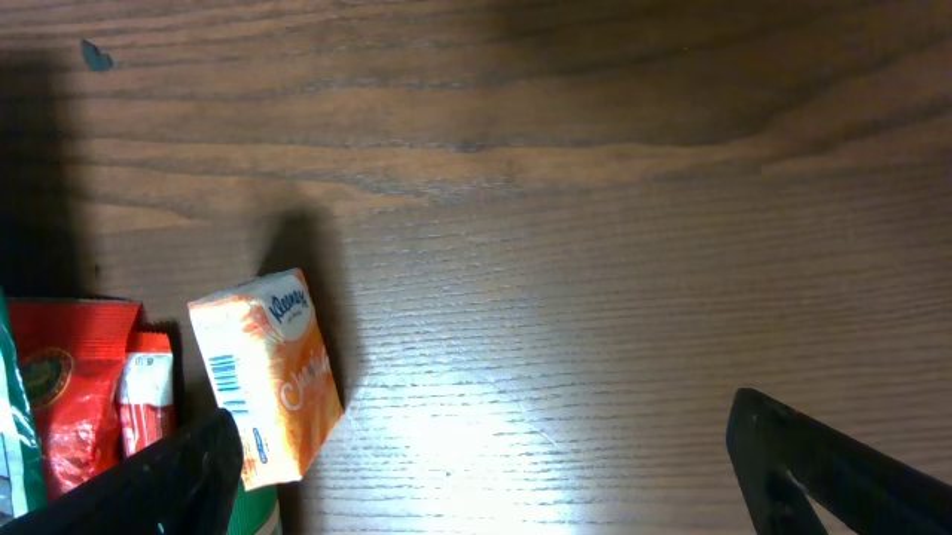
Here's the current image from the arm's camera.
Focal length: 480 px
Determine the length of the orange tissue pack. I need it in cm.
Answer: That's around 7.4cm.
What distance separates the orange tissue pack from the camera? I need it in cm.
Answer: Maybe 17.3cm.
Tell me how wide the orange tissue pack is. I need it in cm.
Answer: About 4.7cm, judging by the image.
